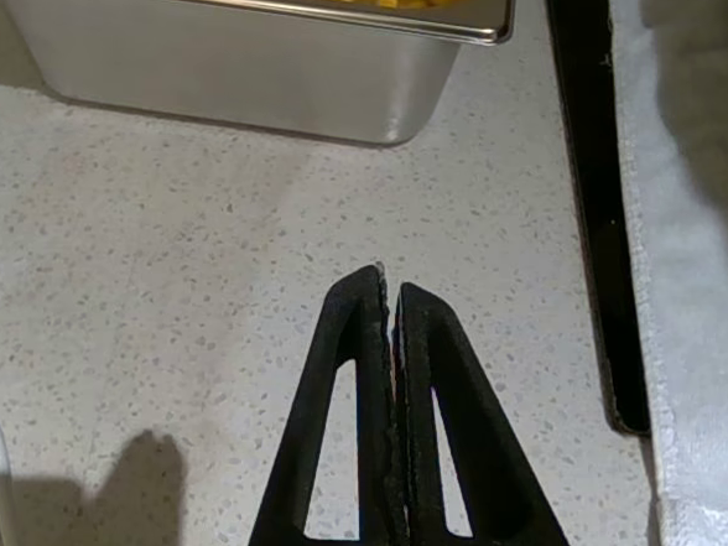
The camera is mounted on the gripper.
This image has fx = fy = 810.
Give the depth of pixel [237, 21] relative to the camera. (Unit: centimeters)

About 35 centimeters

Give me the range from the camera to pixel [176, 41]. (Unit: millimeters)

About 369 millimeters

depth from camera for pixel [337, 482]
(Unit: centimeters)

About 30 centimeters

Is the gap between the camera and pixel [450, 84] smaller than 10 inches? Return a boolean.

False

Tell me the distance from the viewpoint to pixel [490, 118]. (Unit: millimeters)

About 436 millimeters

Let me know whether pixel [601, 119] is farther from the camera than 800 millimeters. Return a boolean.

False

